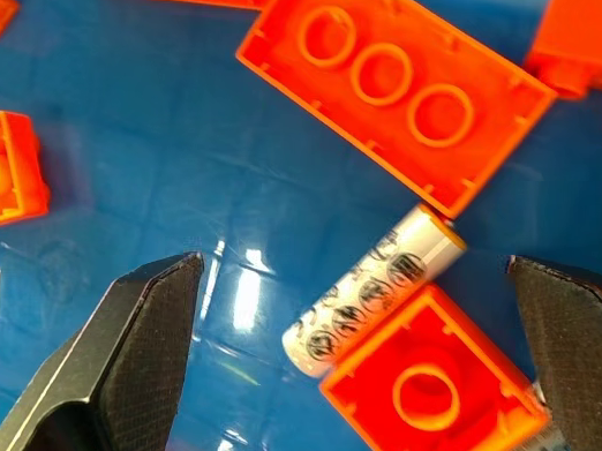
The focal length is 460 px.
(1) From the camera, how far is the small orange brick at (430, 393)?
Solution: Estimated at 102 millimeters.
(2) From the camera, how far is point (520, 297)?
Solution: Estimated at 98 millimeters.
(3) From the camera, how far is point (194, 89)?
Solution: Estimated at 127 millimeters.
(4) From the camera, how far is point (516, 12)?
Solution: Estimated at 99 millimeters.
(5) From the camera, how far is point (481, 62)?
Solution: Estimated at 94 millimeters.
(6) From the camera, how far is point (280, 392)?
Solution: Estimated at 124 millimeters.
